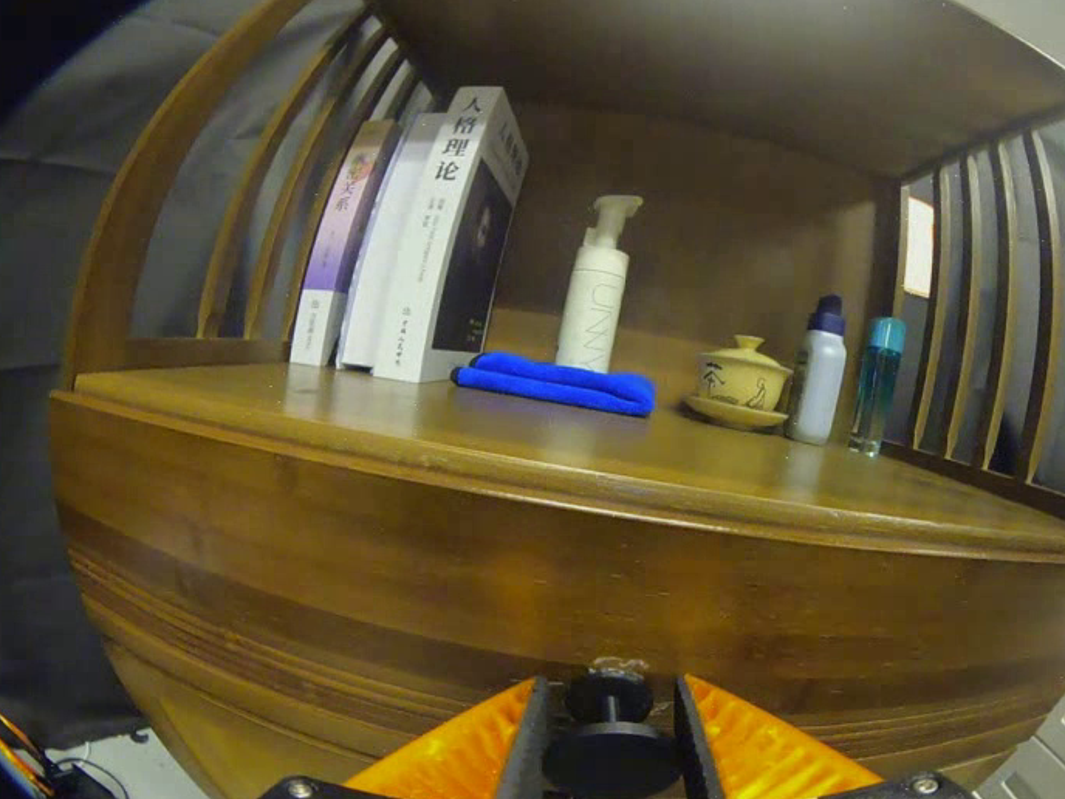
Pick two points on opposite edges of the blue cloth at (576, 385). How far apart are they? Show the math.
Actual span ≈ 13.2 cm
Opposite edges: (465, 367), (654, 398)
Span in the image = √((654 − 465)² + (398 − 367)²) = 192 px
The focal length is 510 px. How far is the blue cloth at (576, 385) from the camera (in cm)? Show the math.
Depth = focal length × actual span / span in the image = 510 × 13.2 / 192 = 35.1 cm
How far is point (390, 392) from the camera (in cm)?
24.6
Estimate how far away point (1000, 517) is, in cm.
18.6
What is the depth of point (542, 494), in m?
0.144
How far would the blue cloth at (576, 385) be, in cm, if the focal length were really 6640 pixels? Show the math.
Depth = focal length × actual span / span in the image = 6640 × 13.2 / 192 = 456.5 cm
